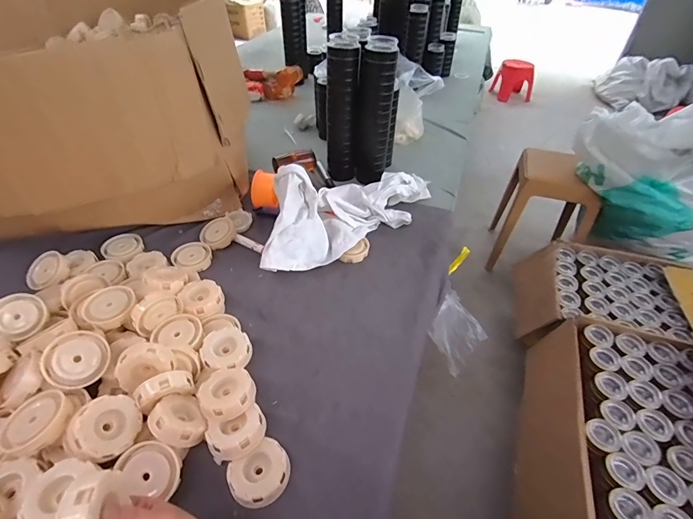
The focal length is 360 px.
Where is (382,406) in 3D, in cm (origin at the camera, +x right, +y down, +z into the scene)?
(4.7, 19.6, 48.5)

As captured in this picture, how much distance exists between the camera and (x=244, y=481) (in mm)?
399

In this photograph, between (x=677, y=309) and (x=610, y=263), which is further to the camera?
(x=610, y=263)

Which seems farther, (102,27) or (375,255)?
(102,27)

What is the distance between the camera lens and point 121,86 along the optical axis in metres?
0.532

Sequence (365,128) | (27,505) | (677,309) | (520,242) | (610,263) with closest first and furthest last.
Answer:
1. (27,505)
2. (365,128)
3. (677,309)
4. (610,263)
5. (520,242)

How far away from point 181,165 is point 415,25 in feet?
3.191

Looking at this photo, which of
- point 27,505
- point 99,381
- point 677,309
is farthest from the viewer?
point 677,309

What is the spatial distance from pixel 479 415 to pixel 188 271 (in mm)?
975

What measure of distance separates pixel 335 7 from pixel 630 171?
3.920 ft

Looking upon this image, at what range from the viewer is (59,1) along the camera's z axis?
0.845m

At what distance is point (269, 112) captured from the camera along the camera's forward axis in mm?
1142

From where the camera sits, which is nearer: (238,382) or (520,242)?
(238,382)

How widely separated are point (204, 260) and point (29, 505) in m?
0.389

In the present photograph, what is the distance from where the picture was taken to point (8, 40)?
33.19 inches

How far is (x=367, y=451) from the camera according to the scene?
446 millimetres

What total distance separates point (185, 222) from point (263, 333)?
318 millimetres

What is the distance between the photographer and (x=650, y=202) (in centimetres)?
114.0

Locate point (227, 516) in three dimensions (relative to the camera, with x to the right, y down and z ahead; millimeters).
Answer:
(-126, 274, 389)

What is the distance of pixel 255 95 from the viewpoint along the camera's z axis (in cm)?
121.9

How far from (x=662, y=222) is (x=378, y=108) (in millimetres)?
1022

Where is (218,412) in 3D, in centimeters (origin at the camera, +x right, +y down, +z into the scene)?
(-14.8, 17.8, 42.4)

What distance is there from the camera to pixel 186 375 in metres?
0.456
